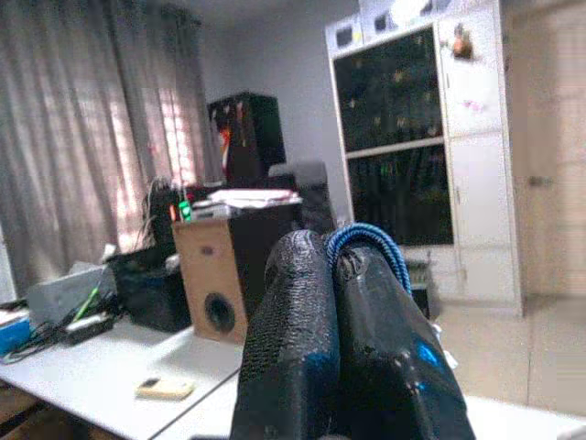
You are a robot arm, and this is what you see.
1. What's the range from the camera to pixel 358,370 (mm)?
The depth is 61 mm.
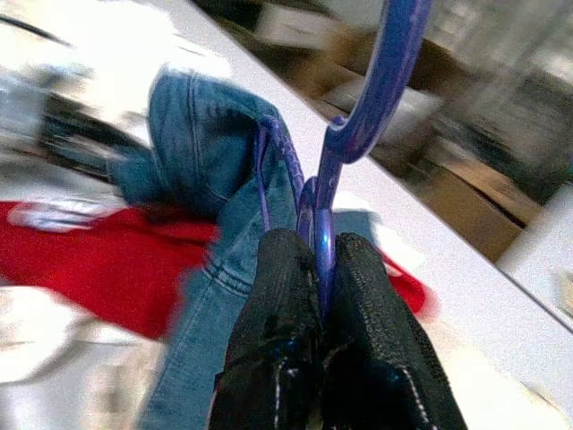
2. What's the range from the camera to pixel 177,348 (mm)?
The depth is 208 mm.
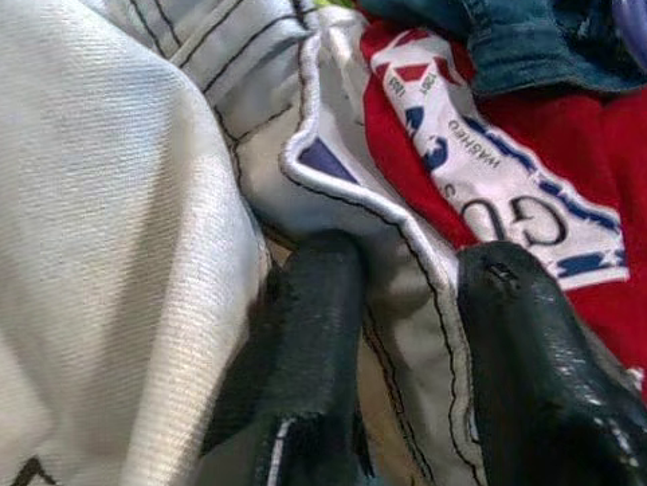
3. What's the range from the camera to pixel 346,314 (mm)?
The depth is 74 mm.
